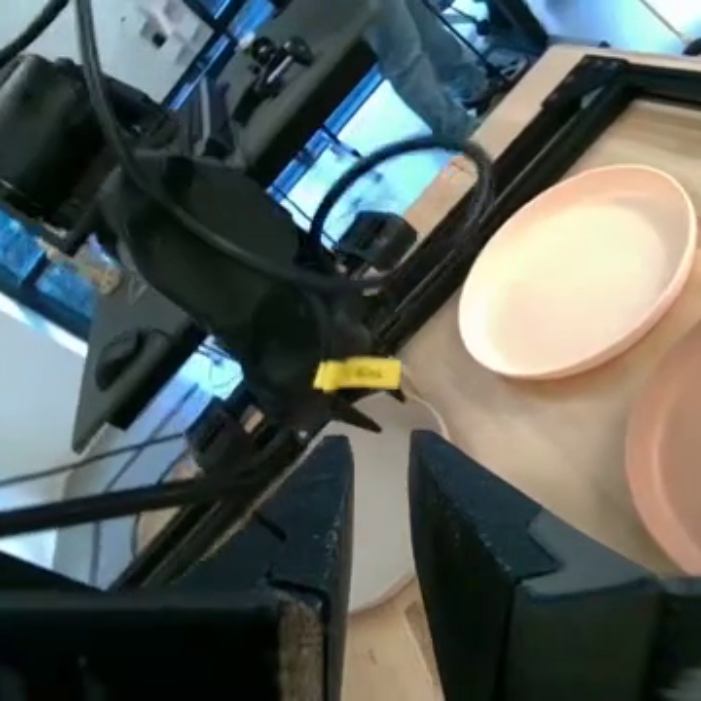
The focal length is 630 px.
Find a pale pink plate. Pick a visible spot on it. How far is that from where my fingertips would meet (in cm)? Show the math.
Where the fingertips would meet: pixel (380, 459), depth: about 10.9 cm
Pale pink plate: pixel (577, 275), depth: about 48.0 cm
Ahead = object depth - fingertip depth = 48.0 - 10.9 = 37.1 cm
Right of the fingertips: about 18.6 cm
Down from the fingertips: about -7.6 cm
Distance = sqrt(ahead^2 + right^2 + down^2) = sqrt(37.1^2 + 18.6^2 + (-7.6)^2) = 42.2 cm
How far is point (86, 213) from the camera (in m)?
0.288
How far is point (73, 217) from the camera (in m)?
0.292
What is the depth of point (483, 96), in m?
2.466
